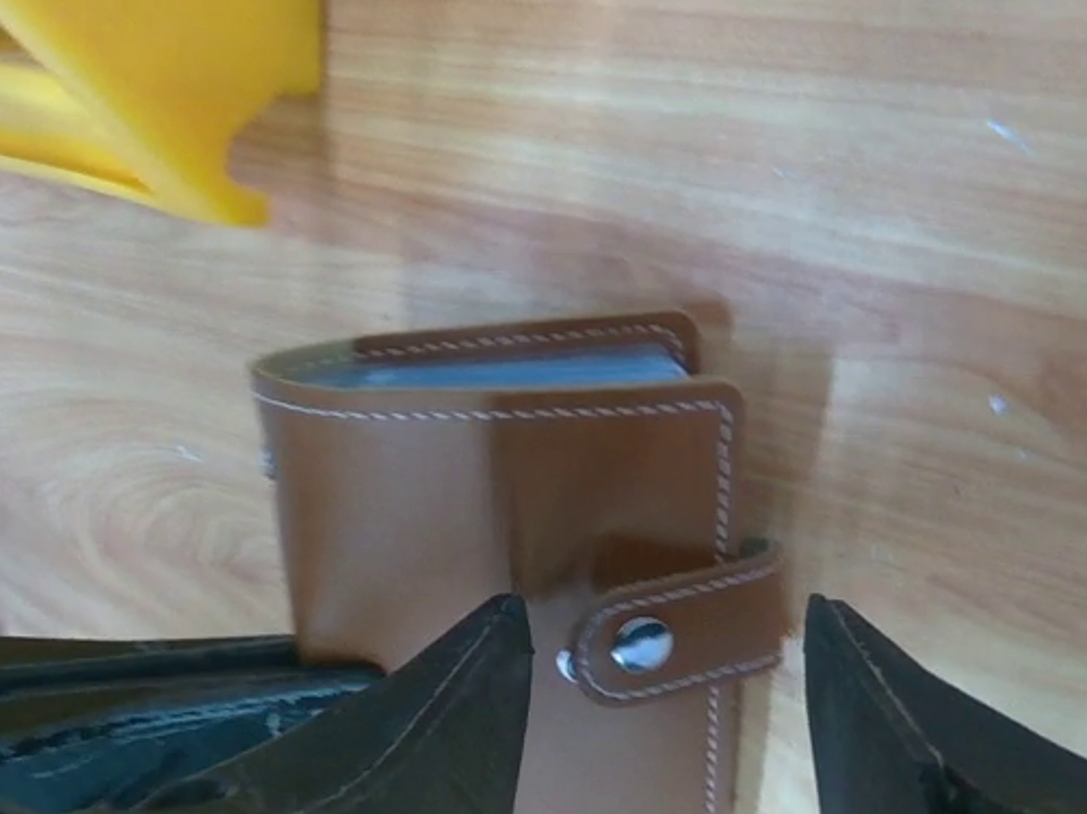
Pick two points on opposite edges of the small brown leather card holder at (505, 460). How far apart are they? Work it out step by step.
True span ≈ 8.2 cm
Opposite edges: (302, 646), (778, 565)
Span in the image = sqrt((778 - 302)^2 + (646 - 565)^2) = 483 px
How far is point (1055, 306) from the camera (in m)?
0.138
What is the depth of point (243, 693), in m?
0.149
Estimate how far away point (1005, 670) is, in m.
0.156
